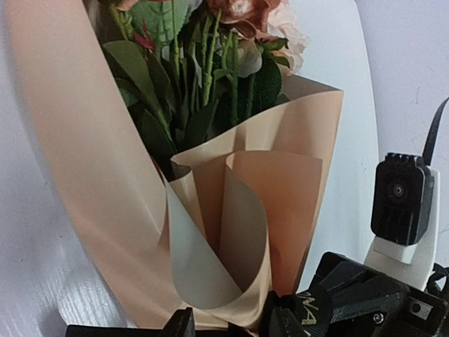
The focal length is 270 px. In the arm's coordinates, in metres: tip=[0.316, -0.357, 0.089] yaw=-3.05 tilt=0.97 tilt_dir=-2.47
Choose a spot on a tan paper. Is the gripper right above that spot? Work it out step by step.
Tan paper: pixel (151, 253)
Where the gripper would land: (219, 311)
Error right in the image ≈ -0.015 m
Error up in the image ≈ 0.023 m
Image right, in the arm's axes = (cos(yaw), sin(yaw)) = (cos(-3.05), sin(-3.05)) = (-0.996, -0.091)
Image up, in the arm's axes = (-sin(yaw), cos(yaw)) = (0.091, -0.996)
Move = error right * image right + error up * image up = -0.015 * (-0.996, -0.091) + 0.023 * (0.091, -0.996) = (0.017, -0.022) m
Target = tip + move = (0.316, -0.357) + (0.017, -0.022) = (0.333, -0.379) m
Length of the move = sqrt(0.017^2 + (-0.022)^2) = 0.028 m
Lined up (within 0.02 m)? 0.028 >= 0.02, so no
